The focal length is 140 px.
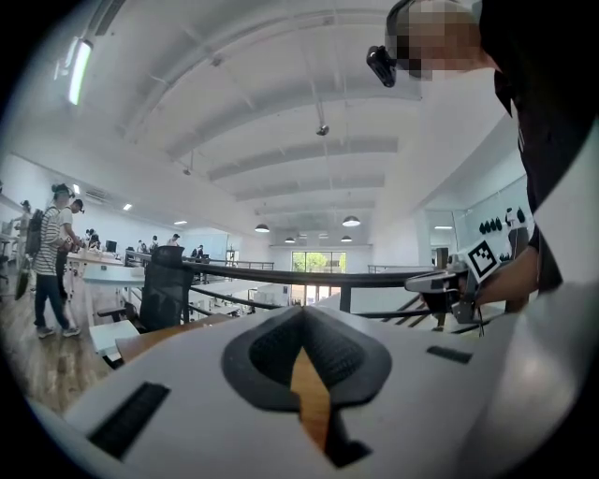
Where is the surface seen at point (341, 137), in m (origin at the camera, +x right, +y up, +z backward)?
(0.909, 2.186, -2.651)

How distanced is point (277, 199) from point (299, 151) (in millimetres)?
2232

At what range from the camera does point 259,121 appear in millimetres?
2076

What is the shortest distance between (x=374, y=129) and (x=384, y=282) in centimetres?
318.5

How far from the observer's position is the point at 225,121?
2.07 metres

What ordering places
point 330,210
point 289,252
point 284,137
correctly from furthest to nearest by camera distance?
point 289,252
point 330,210
point 284,137

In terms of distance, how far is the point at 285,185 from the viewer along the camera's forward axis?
14.884ft

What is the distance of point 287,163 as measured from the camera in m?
3.42

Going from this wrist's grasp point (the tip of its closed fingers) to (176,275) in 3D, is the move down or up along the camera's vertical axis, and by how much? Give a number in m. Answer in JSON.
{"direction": "down", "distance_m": 0.237}

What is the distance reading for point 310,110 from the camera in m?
2.00

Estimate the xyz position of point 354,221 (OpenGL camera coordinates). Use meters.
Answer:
(1.557, 0.458, -3.852)

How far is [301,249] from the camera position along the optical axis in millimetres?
5783

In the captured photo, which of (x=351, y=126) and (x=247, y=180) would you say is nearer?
(x=351, y=126)

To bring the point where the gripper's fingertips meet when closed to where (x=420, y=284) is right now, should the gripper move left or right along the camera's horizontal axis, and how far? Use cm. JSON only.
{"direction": "right", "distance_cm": 22.8}

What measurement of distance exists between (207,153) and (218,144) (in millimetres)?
491

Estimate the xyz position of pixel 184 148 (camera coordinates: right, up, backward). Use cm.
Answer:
(-272.1, 211.4, -244.1)

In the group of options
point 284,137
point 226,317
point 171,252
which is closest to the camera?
point 226,317

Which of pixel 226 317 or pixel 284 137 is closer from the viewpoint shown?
pixel 226 317

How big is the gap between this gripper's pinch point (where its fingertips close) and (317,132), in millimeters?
2253

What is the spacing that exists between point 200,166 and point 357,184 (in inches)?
183.67

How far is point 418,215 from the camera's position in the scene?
2766 mm

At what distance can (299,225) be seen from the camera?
6143 millimetres

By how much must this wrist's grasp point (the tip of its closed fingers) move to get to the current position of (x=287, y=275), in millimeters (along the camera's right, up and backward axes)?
(-78, -171, -693)

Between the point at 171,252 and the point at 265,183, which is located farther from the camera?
the point at 265,183

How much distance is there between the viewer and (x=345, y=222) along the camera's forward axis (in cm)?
393.6

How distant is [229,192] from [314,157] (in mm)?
3256

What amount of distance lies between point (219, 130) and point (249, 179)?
6.088ft
